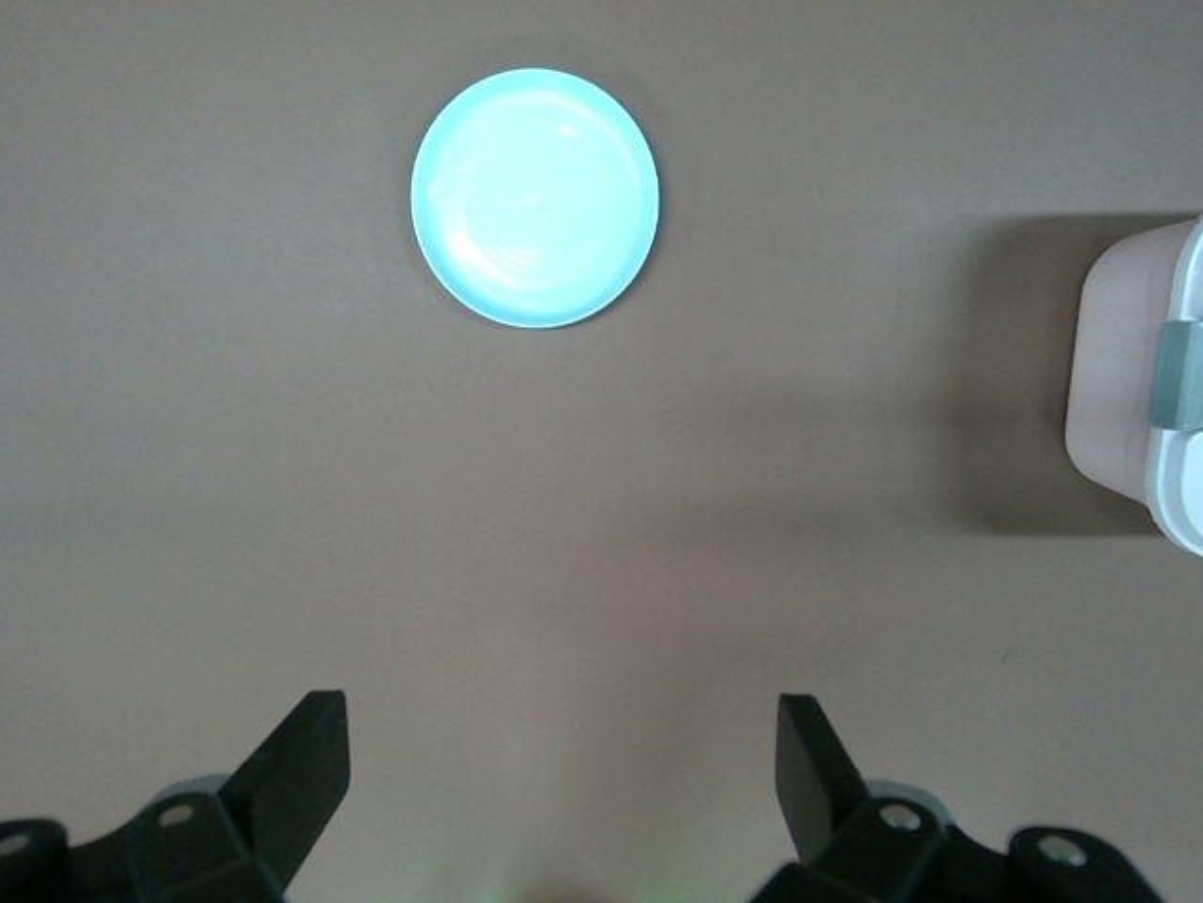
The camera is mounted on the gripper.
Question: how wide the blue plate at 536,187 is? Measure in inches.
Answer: 7.3 inches

